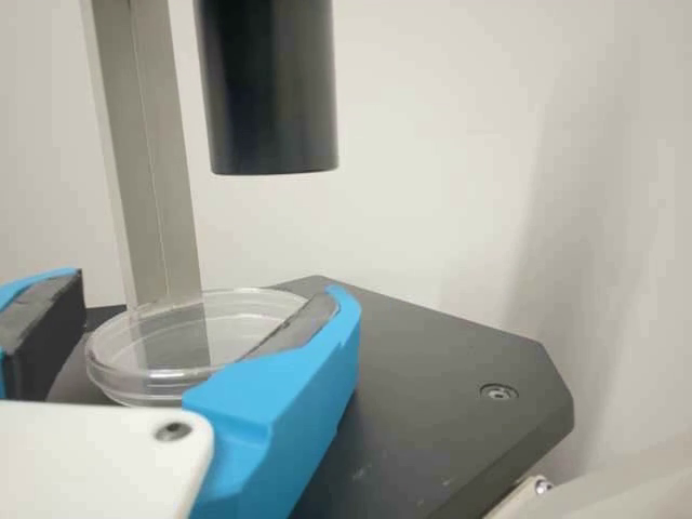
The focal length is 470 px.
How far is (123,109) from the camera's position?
234mm

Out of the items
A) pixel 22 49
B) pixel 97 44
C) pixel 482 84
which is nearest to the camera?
pixel 97 44

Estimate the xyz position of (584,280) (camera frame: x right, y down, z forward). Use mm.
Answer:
(150, 14, 299)

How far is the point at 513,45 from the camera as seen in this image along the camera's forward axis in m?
0.297

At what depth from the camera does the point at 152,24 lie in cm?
23.2

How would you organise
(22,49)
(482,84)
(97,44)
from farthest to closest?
(22,49) > (482,84) > (97,44)

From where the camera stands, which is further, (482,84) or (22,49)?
(22,49)

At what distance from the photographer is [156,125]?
244 mm

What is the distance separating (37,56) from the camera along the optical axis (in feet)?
1.985

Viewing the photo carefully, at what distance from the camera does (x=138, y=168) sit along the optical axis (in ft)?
0.802

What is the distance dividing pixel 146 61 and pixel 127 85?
0.052ft

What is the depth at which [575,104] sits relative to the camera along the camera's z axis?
0.279 m

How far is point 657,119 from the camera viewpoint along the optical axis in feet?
0.818

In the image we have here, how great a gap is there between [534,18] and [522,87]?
3.8 cm

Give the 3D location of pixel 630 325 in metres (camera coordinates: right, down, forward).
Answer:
(0.168, 0.040, 0.282)

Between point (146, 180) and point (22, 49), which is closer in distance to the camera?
point (146, 180)

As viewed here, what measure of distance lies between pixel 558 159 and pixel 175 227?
0.232 meters

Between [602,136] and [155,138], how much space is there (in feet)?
0.810

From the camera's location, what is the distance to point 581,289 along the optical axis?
0.301 metres

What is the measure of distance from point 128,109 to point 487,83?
220 millimetres

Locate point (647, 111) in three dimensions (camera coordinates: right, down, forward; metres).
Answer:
(0.159, -0.078, 0.252)

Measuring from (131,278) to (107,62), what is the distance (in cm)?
10.6

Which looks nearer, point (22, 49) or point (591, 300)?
point (591, 300)
